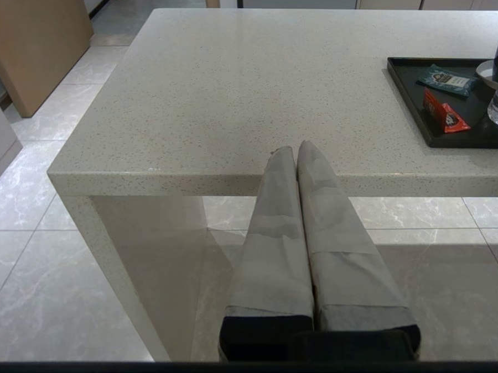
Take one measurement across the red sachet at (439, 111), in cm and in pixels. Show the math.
Actual size ≈ 6.9 cm
Opposite edges: (424, 96), (458, 131)
Apparent size = √((458 - 424)² + (131 - 96)²) = 49 px
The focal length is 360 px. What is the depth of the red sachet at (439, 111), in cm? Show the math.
Distance = focal length × actual size / apparent size = 360 × 6.9 / 49 = 50.7 cm
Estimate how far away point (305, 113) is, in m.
0.535
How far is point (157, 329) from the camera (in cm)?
74.6
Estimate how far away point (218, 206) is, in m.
1.563
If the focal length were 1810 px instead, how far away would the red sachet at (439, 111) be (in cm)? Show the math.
Distance = focal length × actual size / apparent size = 1810 × 6.9 / 49 = 254.9 cm
